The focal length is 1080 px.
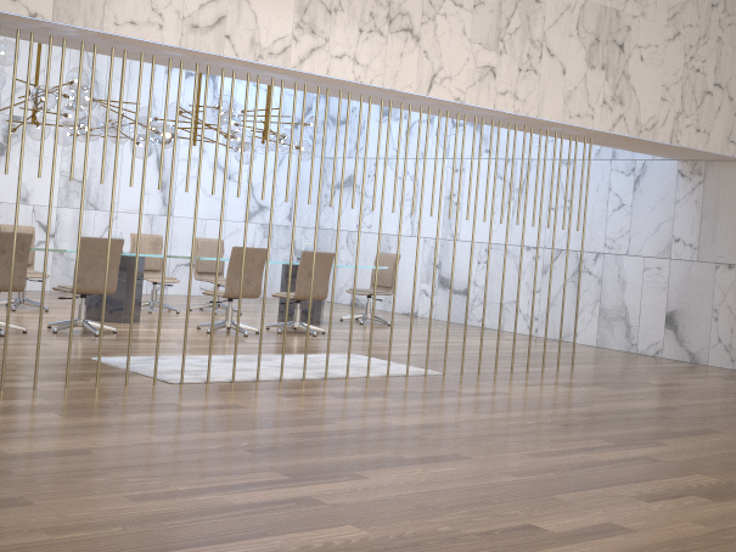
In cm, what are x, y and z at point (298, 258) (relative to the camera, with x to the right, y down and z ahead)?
(-92, -24, 1427)

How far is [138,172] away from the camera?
16466 mm

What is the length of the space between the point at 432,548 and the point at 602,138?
7979 millimetres

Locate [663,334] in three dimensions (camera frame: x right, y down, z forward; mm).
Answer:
(3711, 733, 13852)

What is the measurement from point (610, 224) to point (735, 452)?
7.25 m

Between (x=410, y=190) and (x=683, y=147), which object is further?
(x=410, y=190)

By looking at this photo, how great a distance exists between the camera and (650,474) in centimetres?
651

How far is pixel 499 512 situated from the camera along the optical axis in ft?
17.3

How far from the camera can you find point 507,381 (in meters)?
10.2

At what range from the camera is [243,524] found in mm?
4640

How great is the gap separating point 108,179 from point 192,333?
5.23 m

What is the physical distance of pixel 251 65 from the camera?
828 centimetres

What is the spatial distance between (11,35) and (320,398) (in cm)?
354

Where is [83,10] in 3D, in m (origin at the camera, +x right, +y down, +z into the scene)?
(-1.92, -1.79, 7.11)

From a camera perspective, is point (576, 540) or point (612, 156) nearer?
point (576, 540)

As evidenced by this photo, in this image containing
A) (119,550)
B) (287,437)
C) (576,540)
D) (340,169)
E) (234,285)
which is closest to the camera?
(119,550)

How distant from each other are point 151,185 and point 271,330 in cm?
477

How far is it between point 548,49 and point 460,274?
6.46 meters

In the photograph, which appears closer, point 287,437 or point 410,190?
point 287,437

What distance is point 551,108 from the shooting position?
10.5 metres

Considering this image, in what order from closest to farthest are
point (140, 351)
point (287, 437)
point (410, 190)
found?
point (287, 437)
point (140, 351)
point (410, 190)

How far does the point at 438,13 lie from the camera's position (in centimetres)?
934

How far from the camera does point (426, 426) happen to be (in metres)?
7.43
